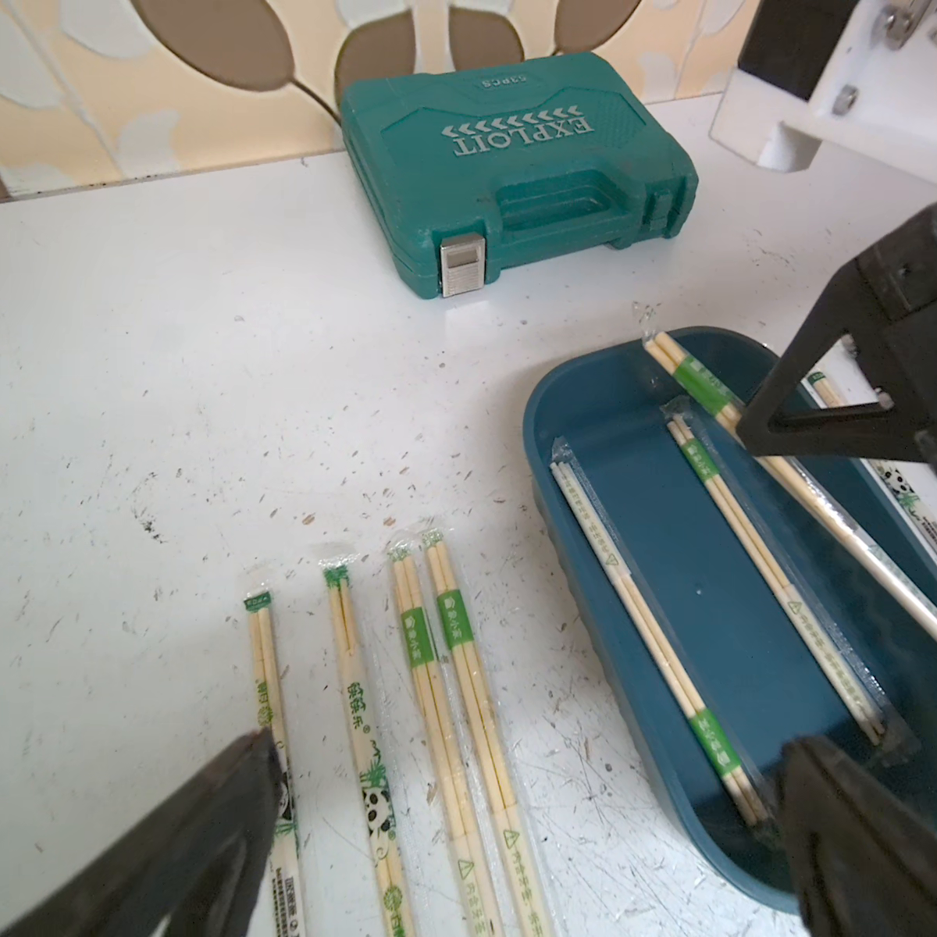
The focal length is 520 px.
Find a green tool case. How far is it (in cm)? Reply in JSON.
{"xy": [515, 164], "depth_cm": 38.5}
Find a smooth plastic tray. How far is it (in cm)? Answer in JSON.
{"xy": [593, 401], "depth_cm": 31.5}
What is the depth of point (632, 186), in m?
0.393
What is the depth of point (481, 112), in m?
0.411
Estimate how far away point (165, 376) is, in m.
0.335
